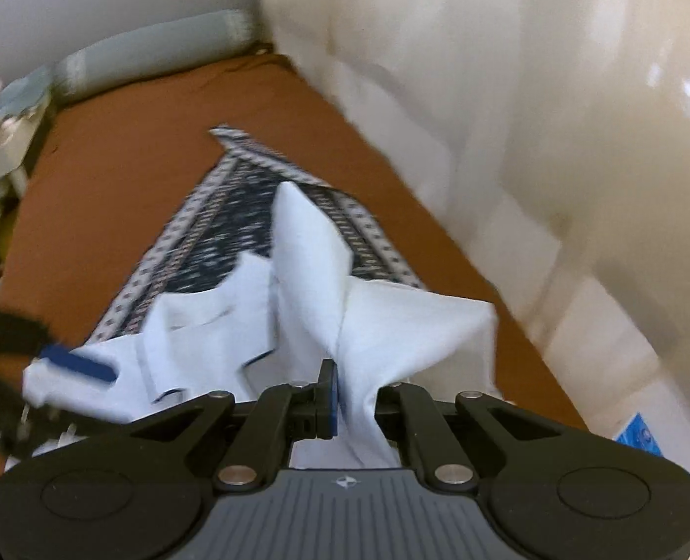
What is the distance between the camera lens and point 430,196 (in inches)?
22.12

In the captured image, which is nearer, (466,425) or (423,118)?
(466,425)

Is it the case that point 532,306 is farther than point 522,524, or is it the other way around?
point 532,306

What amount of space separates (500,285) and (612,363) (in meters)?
0.191

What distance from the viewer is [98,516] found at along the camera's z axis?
0.132 feet

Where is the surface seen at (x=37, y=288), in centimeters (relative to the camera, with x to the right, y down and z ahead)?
(-41.5, 1.1, 36.9)

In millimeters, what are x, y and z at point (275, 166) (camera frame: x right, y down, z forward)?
(-110, -181, 559)

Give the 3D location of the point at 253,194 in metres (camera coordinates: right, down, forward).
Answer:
(-0.132, -0.124, 0.511)

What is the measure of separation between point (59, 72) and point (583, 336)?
1.307 m

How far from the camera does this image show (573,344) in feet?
1.252

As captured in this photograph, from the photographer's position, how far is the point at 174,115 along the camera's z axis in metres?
0.679

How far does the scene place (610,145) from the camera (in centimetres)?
26.5

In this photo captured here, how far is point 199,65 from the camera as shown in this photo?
89.6 cm

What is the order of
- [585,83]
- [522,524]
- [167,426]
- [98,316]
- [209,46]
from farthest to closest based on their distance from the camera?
1. [209,46]
2. [98,316]
3. [585,83]
4. [167,426]
5. [522,524]

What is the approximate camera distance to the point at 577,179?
31.6cm

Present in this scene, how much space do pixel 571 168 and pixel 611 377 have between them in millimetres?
242

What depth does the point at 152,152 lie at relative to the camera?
0.578m

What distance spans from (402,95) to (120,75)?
2.701ft

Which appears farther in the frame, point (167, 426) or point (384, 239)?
point (384, 239)

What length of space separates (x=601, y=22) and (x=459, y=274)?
0.365 metres

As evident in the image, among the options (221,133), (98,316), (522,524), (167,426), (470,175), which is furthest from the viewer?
(221,133)

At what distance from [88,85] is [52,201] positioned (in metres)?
0.528

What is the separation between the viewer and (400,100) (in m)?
0.538
